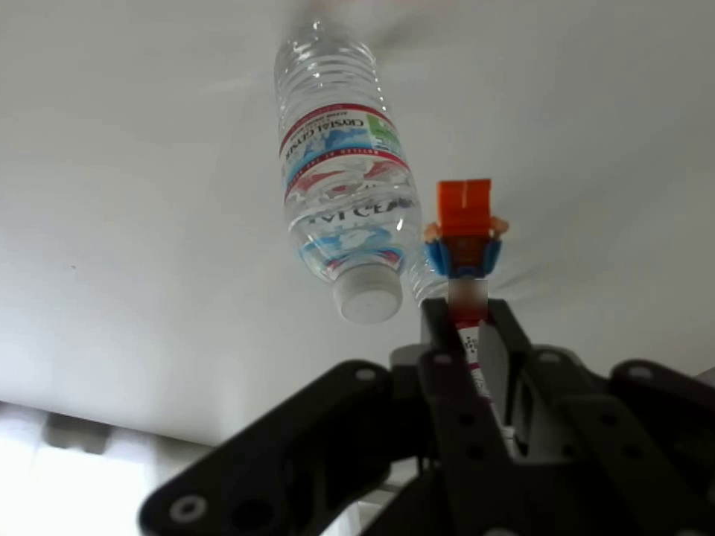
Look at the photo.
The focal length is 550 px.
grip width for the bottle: 2.3 in
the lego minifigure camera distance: 6.4 in
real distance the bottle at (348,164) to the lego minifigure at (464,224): 3.6 in
